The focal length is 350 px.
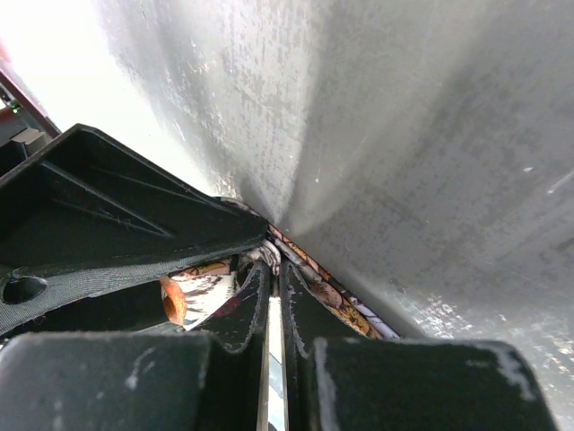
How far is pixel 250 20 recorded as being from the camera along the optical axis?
0.267 ft

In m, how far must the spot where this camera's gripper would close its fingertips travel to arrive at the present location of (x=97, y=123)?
0.191

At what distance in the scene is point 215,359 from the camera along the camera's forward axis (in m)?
0.034

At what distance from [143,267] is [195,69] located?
6.5 cm

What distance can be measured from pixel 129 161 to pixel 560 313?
13.7 centimetres

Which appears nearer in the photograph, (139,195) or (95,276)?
(95,276)

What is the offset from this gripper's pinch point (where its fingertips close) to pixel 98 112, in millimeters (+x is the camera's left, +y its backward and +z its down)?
(122, -83, -91)

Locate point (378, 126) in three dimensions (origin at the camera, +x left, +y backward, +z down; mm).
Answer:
(-19, -74, -19)

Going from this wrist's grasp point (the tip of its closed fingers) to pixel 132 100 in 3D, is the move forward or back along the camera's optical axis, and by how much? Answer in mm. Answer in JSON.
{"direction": "forward", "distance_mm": 21}

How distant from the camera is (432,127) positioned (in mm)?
65

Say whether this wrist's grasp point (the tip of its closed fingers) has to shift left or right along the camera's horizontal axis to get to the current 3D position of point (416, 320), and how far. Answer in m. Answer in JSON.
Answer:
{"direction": "right", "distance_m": 0.044}

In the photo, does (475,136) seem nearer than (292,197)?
Yes

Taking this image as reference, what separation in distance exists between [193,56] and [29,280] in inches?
3.15

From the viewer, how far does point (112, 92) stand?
0.604ft

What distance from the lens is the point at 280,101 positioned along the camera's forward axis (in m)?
0.092

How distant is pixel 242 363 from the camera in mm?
43

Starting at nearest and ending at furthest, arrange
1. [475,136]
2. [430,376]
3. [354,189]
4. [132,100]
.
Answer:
[430,376] < [475,136] < [354,189] < [132,100]

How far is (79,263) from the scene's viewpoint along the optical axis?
0.103 meters

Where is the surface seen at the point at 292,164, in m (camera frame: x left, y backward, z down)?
(-0.002, -0.105, -0.016)

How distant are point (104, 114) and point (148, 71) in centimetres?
10.5

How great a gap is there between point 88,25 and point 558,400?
21.2 cm

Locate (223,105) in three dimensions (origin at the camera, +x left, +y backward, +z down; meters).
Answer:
(0.020, -0.113, -0.036)

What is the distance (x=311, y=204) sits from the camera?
0.111 metres

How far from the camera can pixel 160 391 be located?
0.102 feet

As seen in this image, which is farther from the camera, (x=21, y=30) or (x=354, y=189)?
(x=21, y=30)

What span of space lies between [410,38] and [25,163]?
116 millimetres

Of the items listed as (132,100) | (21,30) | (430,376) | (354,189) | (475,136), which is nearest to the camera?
(430,376)
